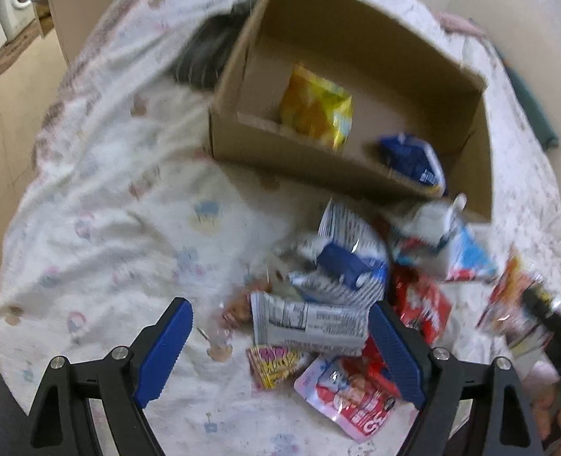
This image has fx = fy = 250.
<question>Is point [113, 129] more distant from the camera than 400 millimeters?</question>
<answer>nope</answer>
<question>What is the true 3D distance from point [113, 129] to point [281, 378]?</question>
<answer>about 270 millimeters</answer>
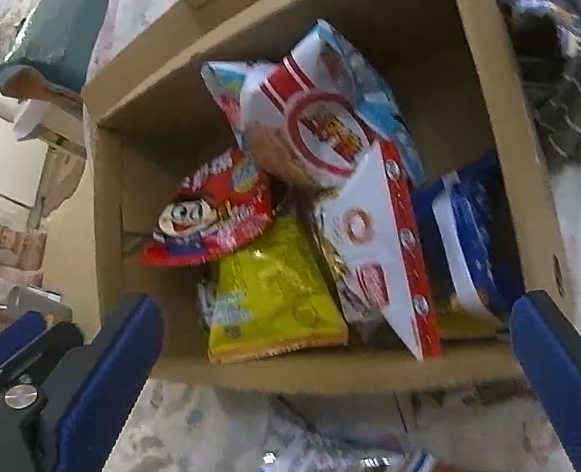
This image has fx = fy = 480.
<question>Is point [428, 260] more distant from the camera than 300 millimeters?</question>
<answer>nope</answer>
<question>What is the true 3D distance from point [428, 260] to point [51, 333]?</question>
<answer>about 186 millimeters</answer>
